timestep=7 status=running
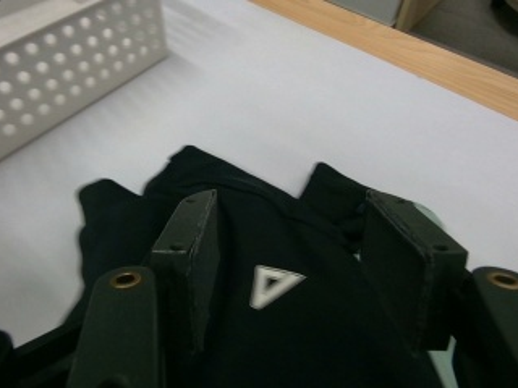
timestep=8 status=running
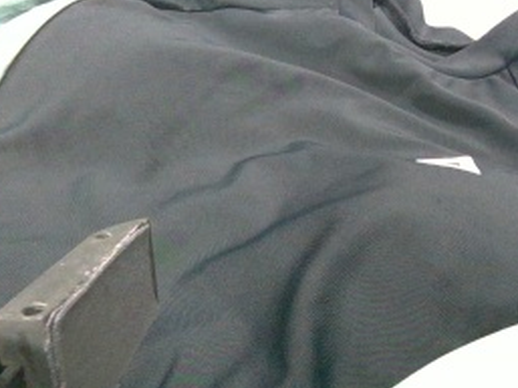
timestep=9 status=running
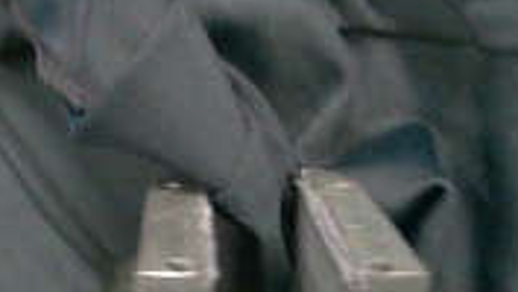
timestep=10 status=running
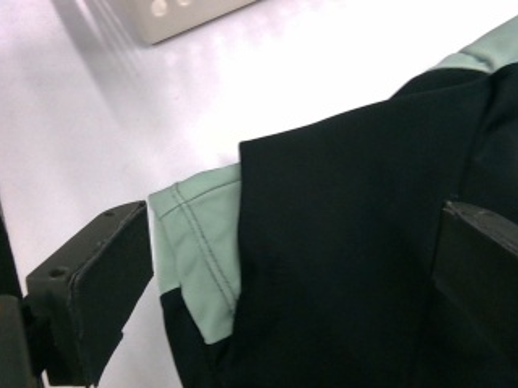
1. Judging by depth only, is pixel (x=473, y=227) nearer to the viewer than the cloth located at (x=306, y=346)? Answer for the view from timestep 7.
No.
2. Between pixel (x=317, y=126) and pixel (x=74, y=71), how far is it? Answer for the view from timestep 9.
4.2 centimeters.
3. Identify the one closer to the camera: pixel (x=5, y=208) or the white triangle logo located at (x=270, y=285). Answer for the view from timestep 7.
The white triangle logo located at (x=270, y=285).
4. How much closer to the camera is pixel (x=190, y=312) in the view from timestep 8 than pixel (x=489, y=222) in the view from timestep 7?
10.6 centimeters.
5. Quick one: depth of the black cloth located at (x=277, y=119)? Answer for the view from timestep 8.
19.9 centimeters.
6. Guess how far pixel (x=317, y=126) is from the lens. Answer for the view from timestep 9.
10.8 centimeters.
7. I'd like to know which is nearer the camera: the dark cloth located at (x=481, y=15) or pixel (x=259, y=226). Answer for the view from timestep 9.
Pixel (x=259, y=226).
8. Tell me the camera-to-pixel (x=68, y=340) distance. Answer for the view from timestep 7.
6.4 centimeters.
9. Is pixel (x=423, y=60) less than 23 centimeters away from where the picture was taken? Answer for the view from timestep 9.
Yes.
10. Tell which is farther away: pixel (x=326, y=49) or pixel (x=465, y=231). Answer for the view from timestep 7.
Pixel (x=326, y=49).
